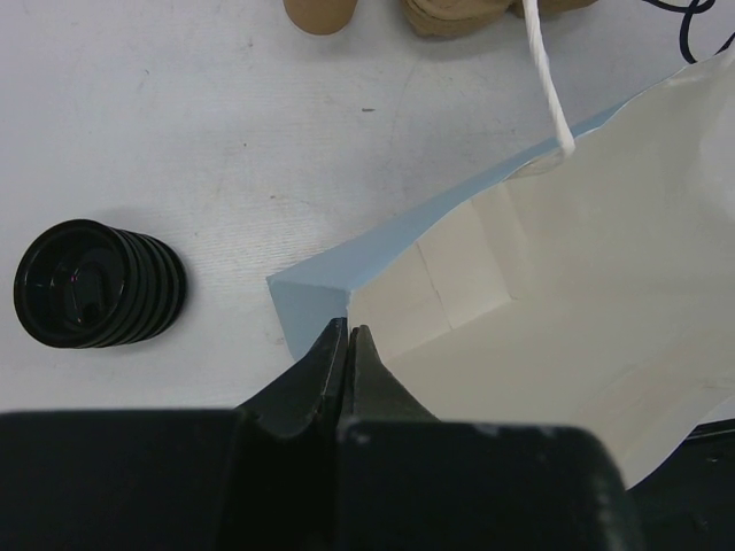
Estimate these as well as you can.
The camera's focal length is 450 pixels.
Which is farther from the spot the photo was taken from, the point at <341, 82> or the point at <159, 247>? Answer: The point at <341, 82>.
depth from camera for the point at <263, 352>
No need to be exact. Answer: Roughly 16 inches from the viewpoint.
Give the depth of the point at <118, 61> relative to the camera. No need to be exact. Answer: The point at <118, 61> sits about 16 inches away.
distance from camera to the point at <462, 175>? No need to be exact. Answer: I'd say 17 inches.
